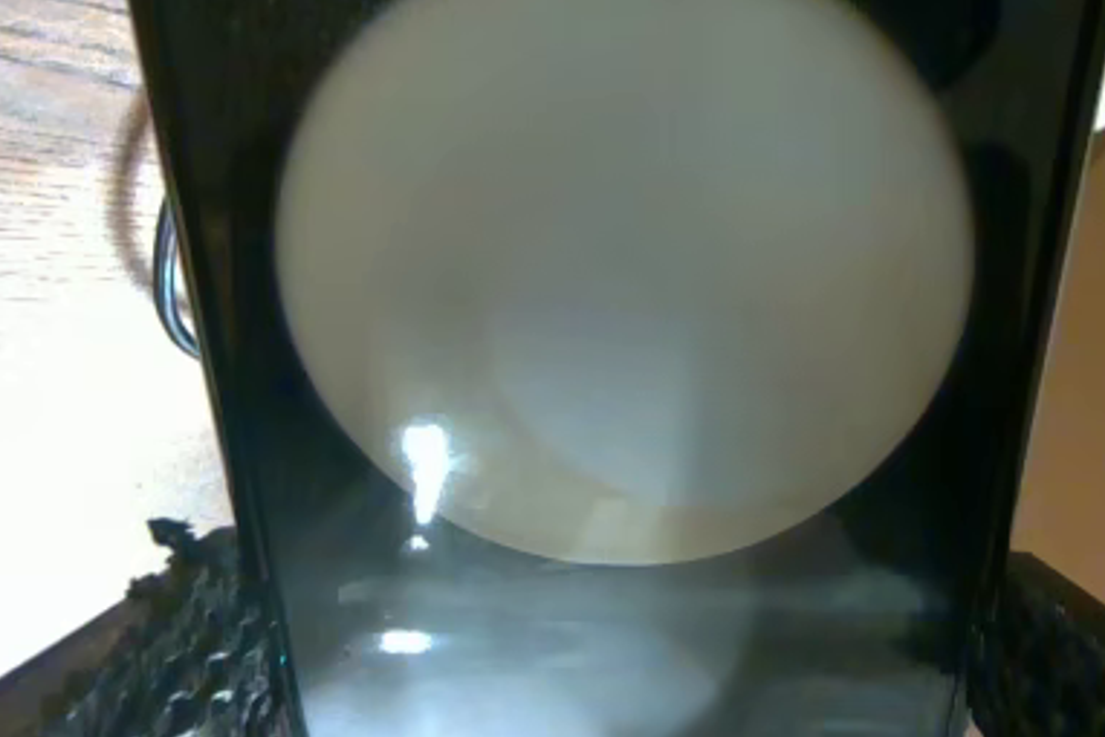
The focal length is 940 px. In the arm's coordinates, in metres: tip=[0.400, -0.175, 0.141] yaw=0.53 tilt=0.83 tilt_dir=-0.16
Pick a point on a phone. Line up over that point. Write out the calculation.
Phone: pixel (553, 625)
Where the gripper would land: (631, 597)
Gap right in the image ≈ -0.008 m
Gap up in the image ≈ 0.002 m
Image right, in the arm's axes = (cos(yaw), sin(yaw)) = (cos(0.53), sin(0.53)) = (0.863, 0.506)
Image up, in the arm's axes = (-sin(yaw), cos(yaw)) = (-0.506, 0.863)
Move = gap right · image right + gap up · image up = -0.008 · (0.863, 0.506) + 0.002 · (-0.506, 0.863) = (-0.008, -0.002) m
Goal = tip + move = (0.400, -0.175) + (-0.008, -0.002) = (0.392, -0.177) m
Length of the move = √((-0.008)² + (-0.002)²) = 0.008 m
Lined up before moving (within 0.02 m)? 0.008 < 0.02, so yes
